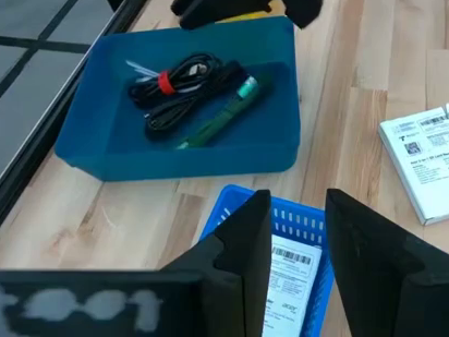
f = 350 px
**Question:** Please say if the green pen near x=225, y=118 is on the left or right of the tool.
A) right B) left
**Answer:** B

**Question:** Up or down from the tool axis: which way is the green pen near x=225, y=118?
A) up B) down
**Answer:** B

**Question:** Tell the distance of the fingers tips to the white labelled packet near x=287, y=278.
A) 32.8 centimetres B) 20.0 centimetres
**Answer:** B

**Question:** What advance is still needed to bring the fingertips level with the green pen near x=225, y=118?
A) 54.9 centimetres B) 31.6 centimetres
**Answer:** B

